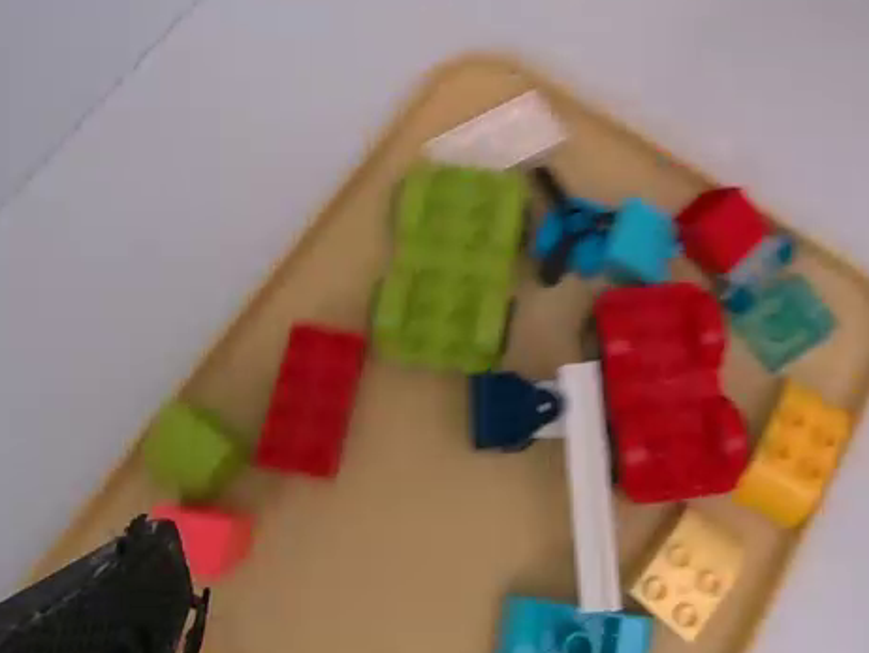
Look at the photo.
The width of the orange-yellow block is 35 mm.
The span of the orange-yellow block along its longest direction is 59 mm.
